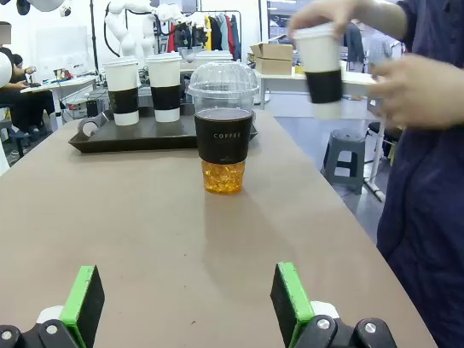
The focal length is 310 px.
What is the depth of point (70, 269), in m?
0.300
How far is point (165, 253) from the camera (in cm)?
32.1
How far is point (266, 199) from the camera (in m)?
0.414
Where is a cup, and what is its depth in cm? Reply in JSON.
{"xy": [121, 71], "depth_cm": 68.7}
